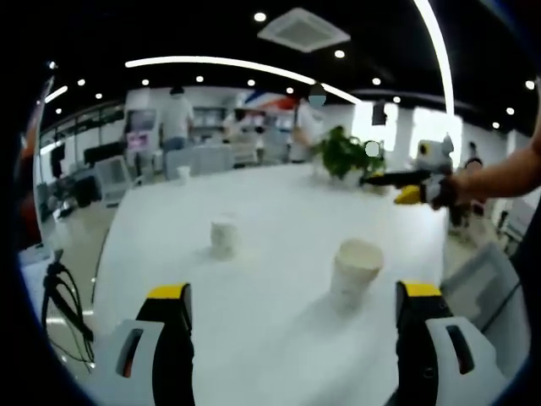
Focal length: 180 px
| the point at (x=371, y=229)/the point at (x=209, y=260) farther from lens | The point at (x=371, y=229). |
| distance the point at (x=209, y=260) to the point at (x=169, y=261) | 0.096 m. |
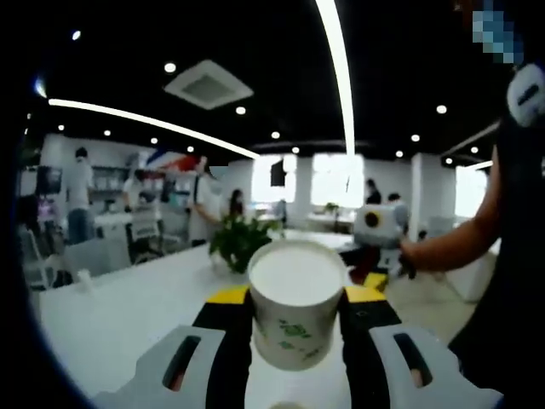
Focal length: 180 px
| the point at (x=308, y=205)/the point at (x=221, y=244) farther from lens | The point at (x=308, y=205). |
| distance the point at (x=306, y=95) to the point at (x=174, y=150) | 4.482 m. |
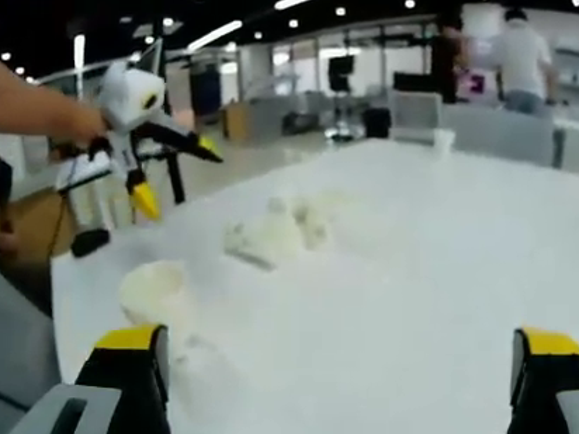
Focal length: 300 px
| the point at (x=534, y=153)/the point at (x=305, y=297) farther from lens | The point at (x=534, y=153). |
| distance the point at (x=219, y=108) to the point at (x=262, y=277) | 6.102 m. |
